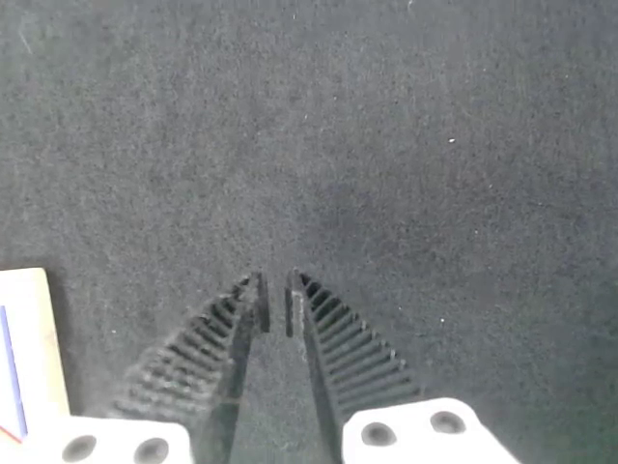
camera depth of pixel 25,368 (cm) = 15
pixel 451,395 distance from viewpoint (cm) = 15
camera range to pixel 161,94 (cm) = 15
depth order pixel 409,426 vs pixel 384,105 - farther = pixel 384,105
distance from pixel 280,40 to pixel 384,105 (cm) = 4
